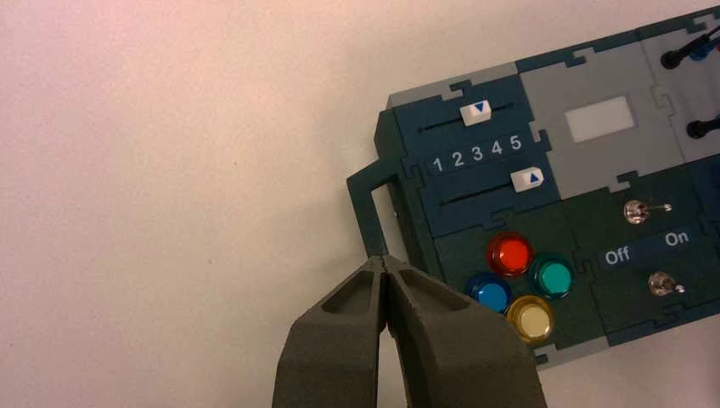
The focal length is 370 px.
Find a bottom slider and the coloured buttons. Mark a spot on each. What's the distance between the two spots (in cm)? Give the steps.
Bottom slider: pixel (528, 179), depth ≈ 25.1 cm
Coloured buttons: pixel (512, 255), depth ≈ 25.2 cm
Offset in the image plane ≈ 5.3 cm
Depth offset = 25.2 − 25.1 = 0.1 cm
Distance = √(offset in the image plane² + depth offset²) = √(5.3² + 0.1²) = 5.3 cm
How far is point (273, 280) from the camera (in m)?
0.341
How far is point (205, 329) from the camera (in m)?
0.336
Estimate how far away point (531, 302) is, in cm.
25.5
